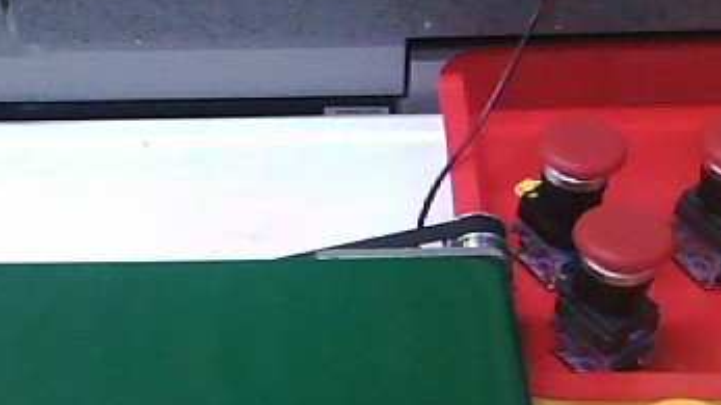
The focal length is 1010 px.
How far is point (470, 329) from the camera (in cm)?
38.3
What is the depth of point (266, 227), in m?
0.536
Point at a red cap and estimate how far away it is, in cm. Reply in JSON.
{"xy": [580, 146], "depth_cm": 44.1}
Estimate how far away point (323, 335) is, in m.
0.387
